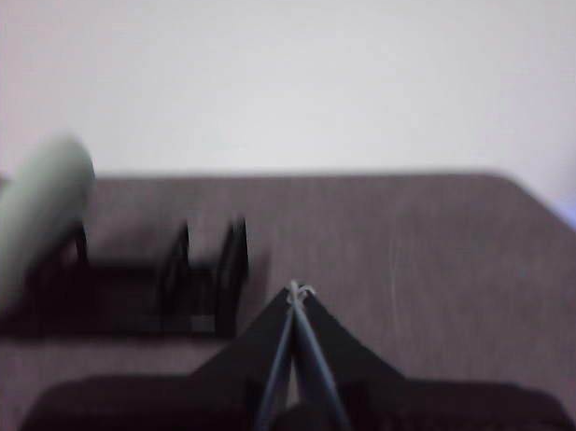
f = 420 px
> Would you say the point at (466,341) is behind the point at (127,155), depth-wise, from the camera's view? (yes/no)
No.
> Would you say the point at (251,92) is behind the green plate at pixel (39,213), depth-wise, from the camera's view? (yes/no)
Yes.
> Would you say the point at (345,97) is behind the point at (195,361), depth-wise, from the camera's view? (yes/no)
Yes.
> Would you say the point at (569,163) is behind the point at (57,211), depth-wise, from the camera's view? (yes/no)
Yes.
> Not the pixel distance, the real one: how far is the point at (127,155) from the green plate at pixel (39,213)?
446 mm.
